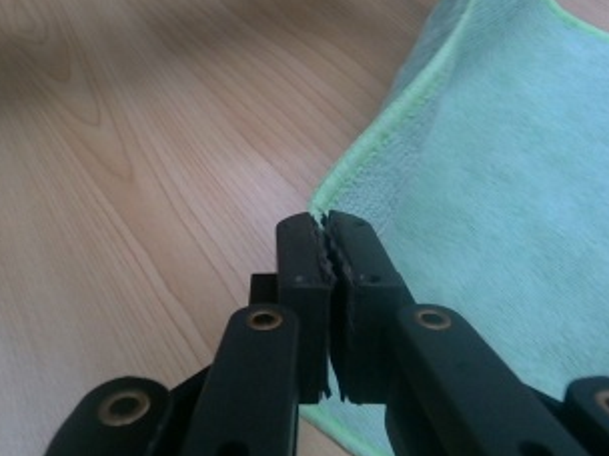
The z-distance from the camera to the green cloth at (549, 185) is 8 inches.
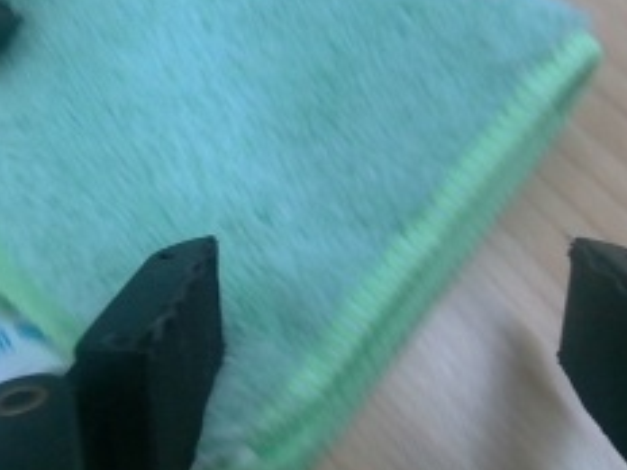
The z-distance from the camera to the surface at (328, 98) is 5 inches.
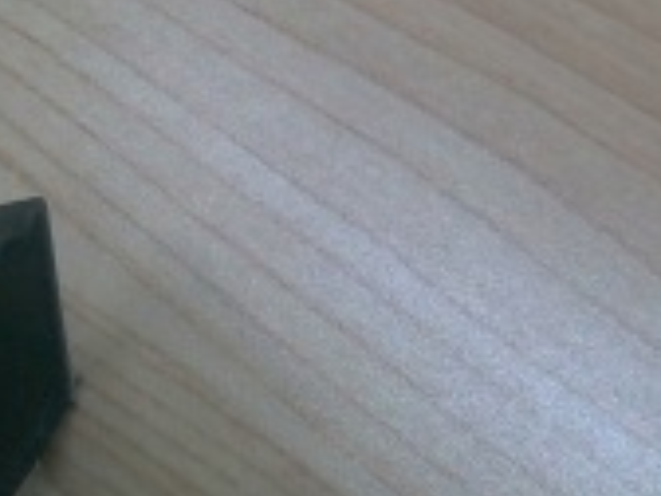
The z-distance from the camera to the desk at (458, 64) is 4 inches.
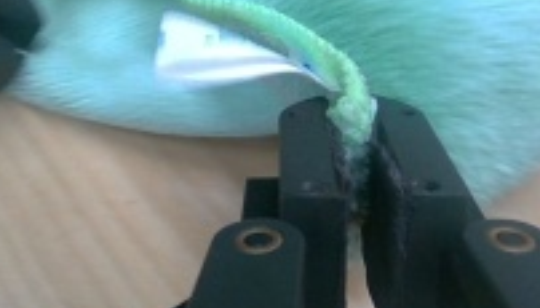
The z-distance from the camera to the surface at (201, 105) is 6 inches.
